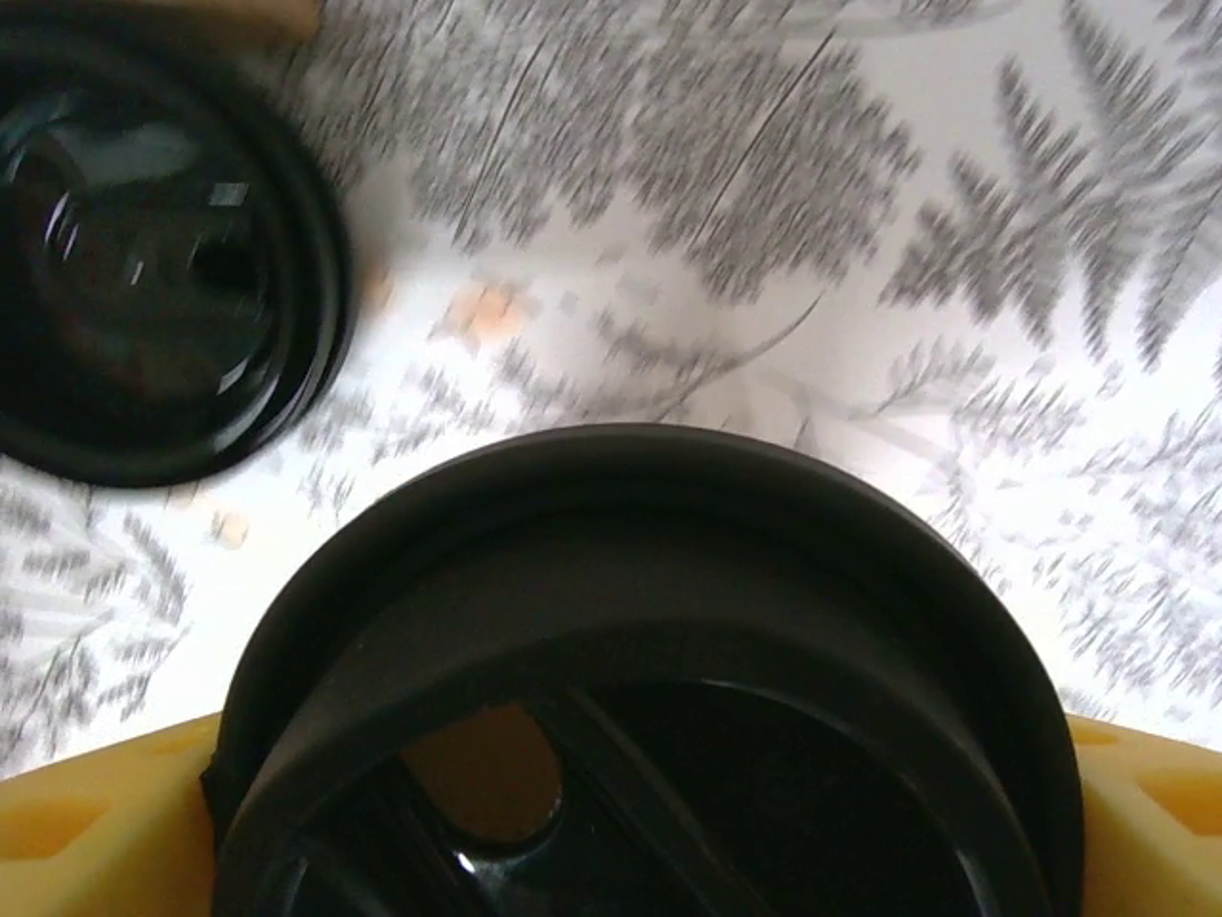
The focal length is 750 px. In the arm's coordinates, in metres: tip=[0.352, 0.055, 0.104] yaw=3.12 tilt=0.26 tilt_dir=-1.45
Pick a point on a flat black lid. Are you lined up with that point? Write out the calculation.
Flat black lid: at (153, 268)
Where the gripper would land: (634, 533)
Gap right in the image ≈ -0.099 m
Gap up in the image ≈ 0.065 m
Image right, in the arm's axes = (cos(yaw), sin(yaw)) = (cos(3.12), sin(3.12)) = (-1.000, 0.022)
Image up, in the arm's axes = (-sin(yaw), cos(yaw)) = (-0.022, -1.000)
Move = gap right * image right + gap up * image up = -0.099 * (-1.000, 0.022) + 0.065 * (-0.022, -1.000) = (0.098, -0.067) m
Goal = tip + move = (0.352, 0.055) + (0.098, -0.067) = (0.450, -0.012) m
Length of the move = sqrt(0.098^2 + (-0.067)^2) = 0.119 m
Lined up (within 0.02 m)? 0.119 >= 0.02, so no
